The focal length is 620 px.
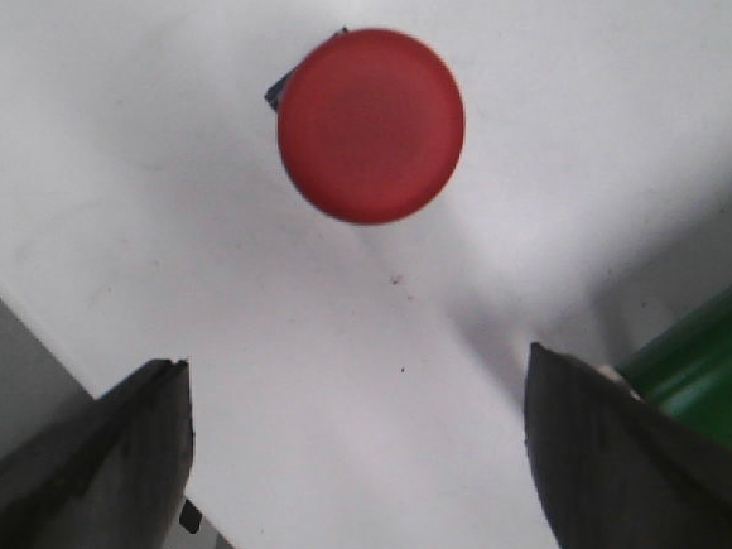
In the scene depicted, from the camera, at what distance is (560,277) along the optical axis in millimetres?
221

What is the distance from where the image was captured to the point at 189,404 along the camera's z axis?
0.375ft

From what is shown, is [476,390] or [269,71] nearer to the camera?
[269,71]

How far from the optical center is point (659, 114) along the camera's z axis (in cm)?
21.0

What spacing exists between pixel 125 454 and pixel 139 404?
0.034ft

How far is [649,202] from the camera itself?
0.218 m

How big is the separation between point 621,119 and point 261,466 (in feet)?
0.573

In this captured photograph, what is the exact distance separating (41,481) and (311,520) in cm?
18.0

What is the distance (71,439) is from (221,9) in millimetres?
141

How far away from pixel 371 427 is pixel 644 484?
157mm

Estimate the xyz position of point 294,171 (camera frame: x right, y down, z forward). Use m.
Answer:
(-0.015, -0.021, 0.126)

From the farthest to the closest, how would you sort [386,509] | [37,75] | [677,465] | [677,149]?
[386,509] > [677,149] > [37,75] > [677,465]

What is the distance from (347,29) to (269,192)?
56mm

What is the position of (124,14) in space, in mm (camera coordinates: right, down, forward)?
(-70, -76, 179)

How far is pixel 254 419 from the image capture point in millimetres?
222

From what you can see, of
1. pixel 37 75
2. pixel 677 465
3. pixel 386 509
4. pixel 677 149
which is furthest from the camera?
pixel 386 509

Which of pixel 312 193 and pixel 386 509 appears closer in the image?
pixel 312 193

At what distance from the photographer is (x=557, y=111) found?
20.5 centimetres

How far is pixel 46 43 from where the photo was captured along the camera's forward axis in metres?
0.178

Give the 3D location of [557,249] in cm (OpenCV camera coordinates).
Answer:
(6.7, -0.9, 21.8)

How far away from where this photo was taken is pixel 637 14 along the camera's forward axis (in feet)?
0.655

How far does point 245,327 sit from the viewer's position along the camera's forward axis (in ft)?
0.695
